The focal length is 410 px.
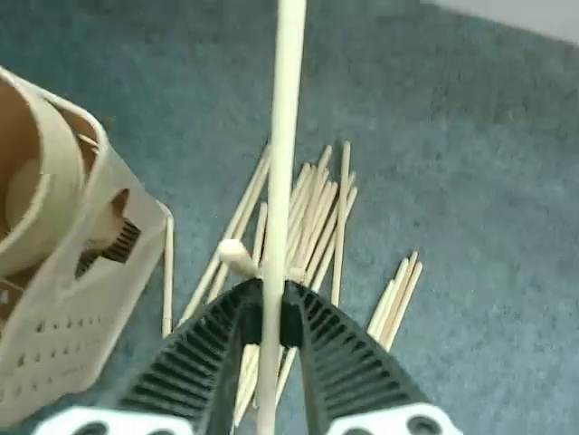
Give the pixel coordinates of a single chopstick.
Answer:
(288,136)

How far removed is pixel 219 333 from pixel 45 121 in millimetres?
98

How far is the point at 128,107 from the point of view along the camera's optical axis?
33.2 cm

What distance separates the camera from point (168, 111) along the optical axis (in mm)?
337

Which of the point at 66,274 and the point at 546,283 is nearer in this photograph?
the point at 66,274

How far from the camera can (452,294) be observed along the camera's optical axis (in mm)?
335

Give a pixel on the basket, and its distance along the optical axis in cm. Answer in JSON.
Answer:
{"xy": [68, 300], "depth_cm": 19.3}

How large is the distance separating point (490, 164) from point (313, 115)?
16.6cm

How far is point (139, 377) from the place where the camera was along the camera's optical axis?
0.284ft

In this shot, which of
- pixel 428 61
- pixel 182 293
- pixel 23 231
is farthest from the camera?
pixel 428 61

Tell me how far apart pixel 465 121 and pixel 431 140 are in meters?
0.04

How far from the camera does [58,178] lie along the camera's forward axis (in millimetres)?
142

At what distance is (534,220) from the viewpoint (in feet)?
1.18

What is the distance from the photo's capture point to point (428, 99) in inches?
14.75

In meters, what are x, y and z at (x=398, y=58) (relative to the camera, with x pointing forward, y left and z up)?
(0.379, -0.092, 0.148)

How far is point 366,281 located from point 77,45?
0.30m

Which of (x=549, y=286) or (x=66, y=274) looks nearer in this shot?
(x=66, y=274)

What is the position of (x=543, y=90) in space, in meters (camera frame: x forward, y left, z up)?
(0.396, -0.236, 0.123)

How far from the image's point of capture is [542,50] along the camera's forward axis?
1.328 ft
